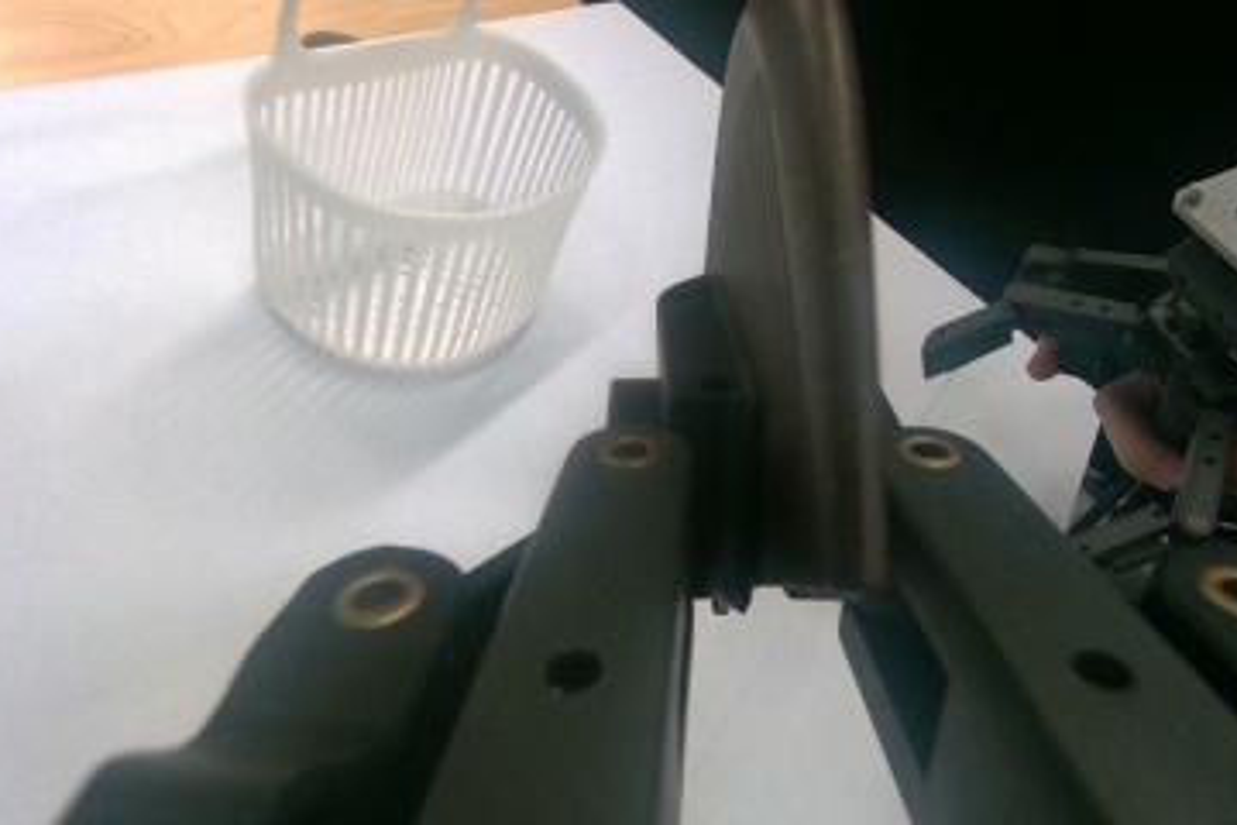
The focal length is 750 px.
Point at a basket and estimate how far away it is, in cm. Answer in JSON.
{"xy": [427, 135], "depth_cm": 33.6}
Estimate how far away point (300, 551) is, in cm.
25.2
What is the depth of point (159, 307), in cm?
28.2
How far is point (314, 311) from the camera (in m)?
0.28
